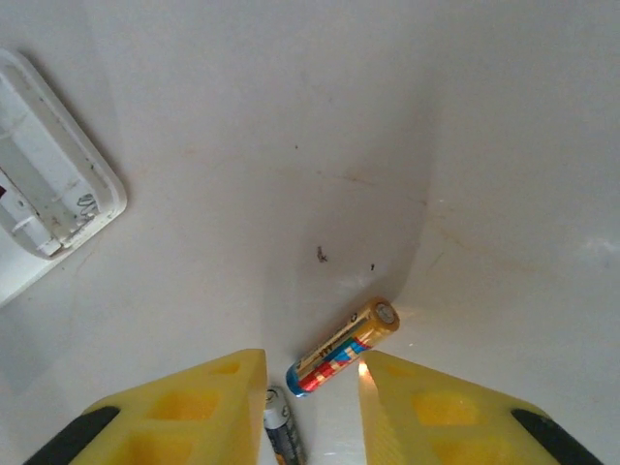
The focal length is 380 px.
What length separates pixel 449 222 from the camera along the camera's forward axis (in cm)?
8.5

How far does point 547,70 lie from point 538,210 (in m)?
0.027

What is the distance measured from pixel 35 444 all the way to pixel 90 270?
0.179 m

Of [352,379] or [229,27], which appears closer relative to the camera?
[229,27]

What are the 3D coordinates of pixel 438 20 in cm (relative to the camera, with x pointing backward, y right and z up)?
(-6.9, 2.4, 3.9)

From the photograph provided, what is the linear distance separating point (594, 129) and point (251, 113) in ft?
0.227

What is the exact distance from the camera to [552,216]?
0.077m

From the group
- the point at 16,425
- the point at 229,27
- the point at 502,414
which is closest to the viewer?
the point at 502,414

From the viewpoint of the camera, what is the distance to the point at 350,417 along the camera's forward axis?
12.4 centimetres

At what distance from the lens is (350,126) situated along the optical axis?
0.273 ft

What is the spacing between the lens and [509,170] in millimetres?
76

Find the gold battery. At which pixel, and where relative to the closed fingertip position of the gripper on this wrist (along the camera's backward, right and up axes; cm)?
(344,347), offset (-0.6, 0.8, 0.3)

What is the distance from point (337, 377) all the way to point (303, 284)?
0.034 metres

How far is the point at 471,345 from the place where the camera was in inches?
3.79

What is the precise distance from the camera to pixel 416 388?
0.234 ft

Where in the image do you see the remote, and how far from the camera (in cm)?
[48, 194], 12.0 cm

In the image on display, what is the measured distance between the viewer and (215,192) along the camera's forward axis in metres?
0.104

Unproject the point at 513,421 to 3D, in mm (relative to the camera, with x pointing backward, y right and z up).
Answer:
(-60, 33, -30)

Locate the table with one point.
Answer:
(292, 116)
